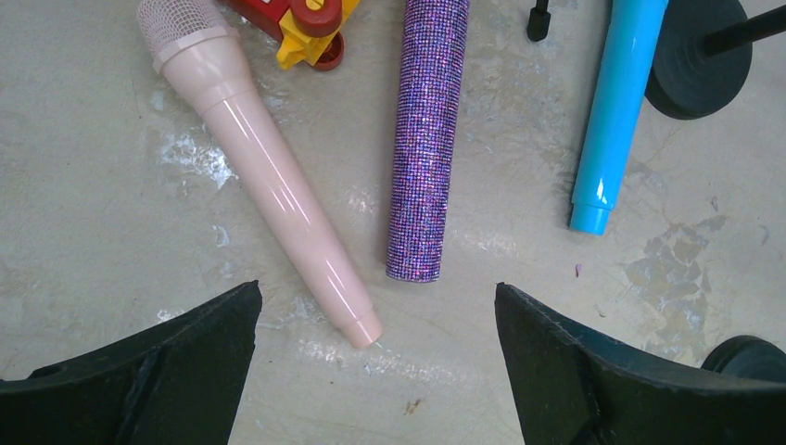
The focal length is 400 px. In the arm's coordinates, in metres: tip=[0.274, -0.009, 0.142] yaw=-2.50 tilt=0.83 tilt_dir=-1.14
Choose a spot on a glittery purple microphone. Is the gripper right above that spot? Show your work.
Glittery purple microphone: at (424, 104)
Spot straight below the gripper: (346, 258)
Gap right in the picture ≈ 0.045 m
Gap up in the picture ≈ 0.096 m
Picture right, in the arm's axes = (cos(yaw), sin(yaw)) = (cos(-2.50), sin(-2.50)) = (-0.801, -0.598)
Picture up, in the arm's axes = (-sin(yaw), cos(yaw)) = (0.598, -0.801)
Move = gap right · picture right + gap up · picture up = 0.045 · (-0.801, -0.598) + 0.096 · (0.598, -0.801) = (0.021, -0.104) m
Goal = tip + move = (0.274, -0.009) + (0.021, -0.104) = (0.295, -0.113) m
Distance to move = √(0.021² + (-0.104)²) = 0.106 m
Lined up (within 0.02 m)? 0.106 ≥ 0.02, so no
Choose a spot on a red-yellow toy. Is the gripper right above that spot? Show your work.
Red-yellow toy: at (301, 22)
Spot straight below the gripper: (346, 258)
Gap right in the picture ≈ -0.028 m
Gap up in the picture ≈ 0.127 m
Picture right, in the arm's axes = (cos(yaw), sin(yaw)) = (cos(-2.50), sin(-2.50)) = (-0.801, -0.598)
Picture up, in the arm's axes = (-sin(yaw), cos(yaw)) = (0.598, -0.801)
Move = gap right · picture right + gap up · picture up = -0.028 · (-0.801, -0.598) + 0.127 · (0.598, -0.801) = (0.098, -0.085) m
Goal = tip + move = (0.274, -0.009) + (0.098, -0.085) = (0.372, -0.094) m
Distance to move = √(0.098² + (-0.085)²) = 0.130 m
Lined up (within 0.02 m)? 0.130 ≥ 0.02, so no
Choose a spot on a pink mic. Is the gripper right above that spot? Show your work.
Pink mic: at (200, 60)
Spot straight below the gripper: (346, 258)
Gap right in the picture ≈ -0.078 m
Gap up in the picture ≈ 0.107 m
Picture right, in the arm's axes = (cos(yaw), sin(yaw)) = (cos(-2.50), sin(-2.50)) = (-0.801, -0.598)
Picture up, in the arm's axes = (-sin(yaw), cos(yaw)) = (0.598, -0.801)
Move = gap right · picture right + gap up · picture up = -0.078 · (-0.801, -0.598) + 0.107 · (0.598, -0.801) = (0.126, -0.039) m
Goal = tip + move = (0.274, -0.009) + (0.126, -0.039) = (0.400, -0.048) m
Distance to move = √(0.126² + (-0.039)²) = 0.132 m
Lined up (within 0.02 m)? 0.132 ≥ 0.02, so no
